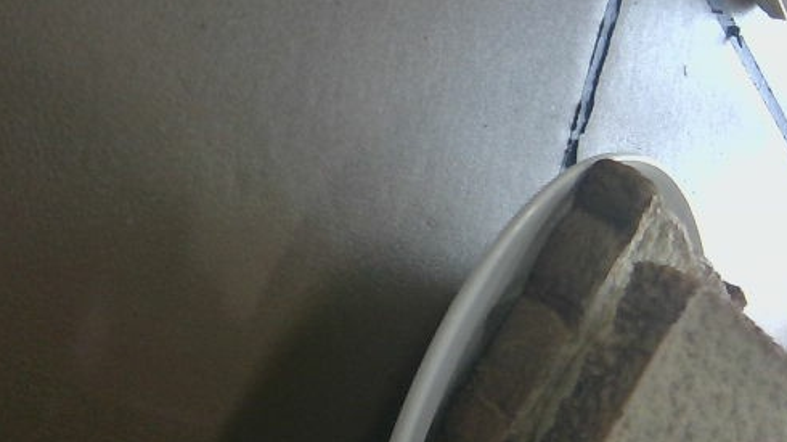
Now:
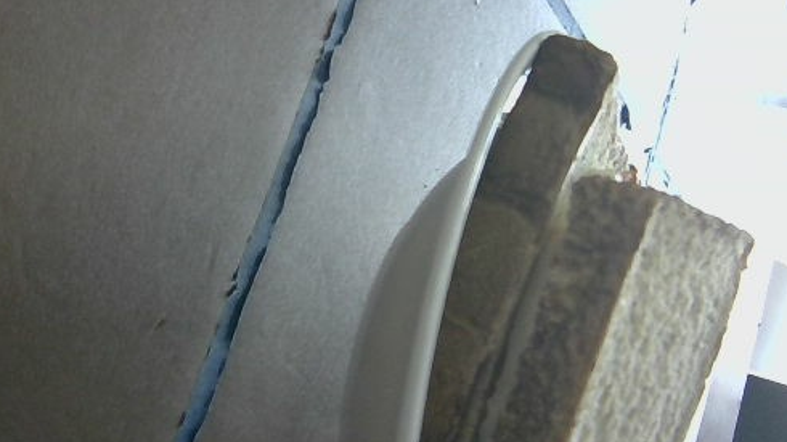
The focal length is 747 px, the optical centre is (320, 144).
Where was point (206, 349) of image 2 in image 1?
hidden
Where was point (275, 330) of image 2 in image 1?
hidden
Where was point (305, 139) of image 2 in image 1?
hidden
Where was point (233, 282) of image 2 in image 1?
hidden
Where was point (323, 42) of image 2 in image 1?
[571, 132]
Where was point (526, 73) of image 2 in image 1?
moved
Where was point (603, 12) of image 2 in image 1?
[785, 63]
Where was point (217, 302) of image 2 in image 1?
hidden
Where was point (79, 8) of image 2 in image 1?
[400, 133]
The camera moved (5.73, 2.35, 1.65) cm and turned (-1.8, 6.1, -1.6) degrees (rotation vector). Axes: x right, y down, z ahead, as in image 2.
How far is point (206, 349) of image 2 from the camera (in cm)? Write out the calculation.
Same point in image 1: hidden, so can't triangulate
Estimated depth ≈ 22.7 cm
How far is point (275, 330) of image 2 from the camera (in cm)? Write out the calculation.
Same point in image 1: hidden, so can't triangulate
Estimated depth ≈ 25.0 cm
